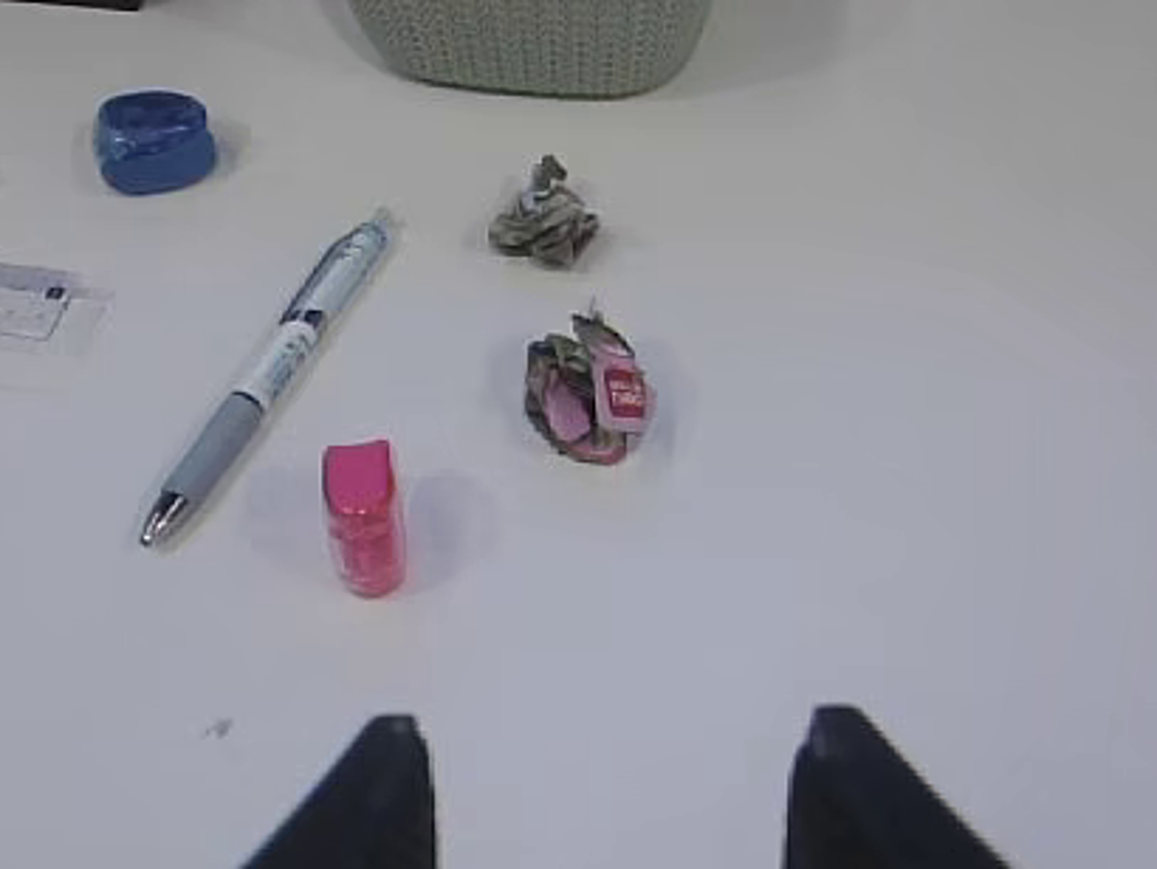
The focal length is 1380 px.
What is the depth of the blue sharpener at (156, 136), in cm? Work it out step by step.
Actual size ≈ 3.6 cm
Endpoints: (156, 91), (156, 193)
Apparent size = 193 - 91 = 102 px
Distance from the camera = focal length * actual size / apparent size = 1380 * 3.6 / 102 = 48.7 cm
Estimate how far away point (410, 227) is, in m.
0.48
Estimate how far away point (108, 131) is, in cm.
48.1
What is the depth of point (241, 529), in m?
0.40
